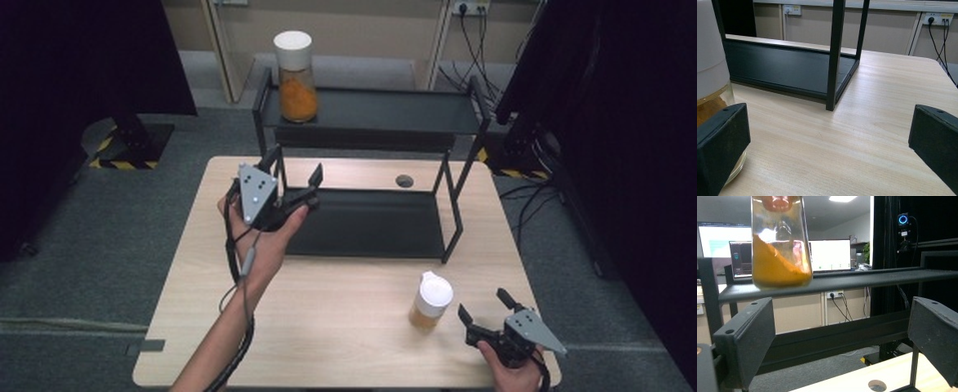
- which nearer the spot at 765,154 or the spot at 875,41: the spot at 765,154
- lens-to-spot at 889,13 distance: 4.2 feet
- the spot at 889,13 → the spot at 935,32 length: 1.1 feet
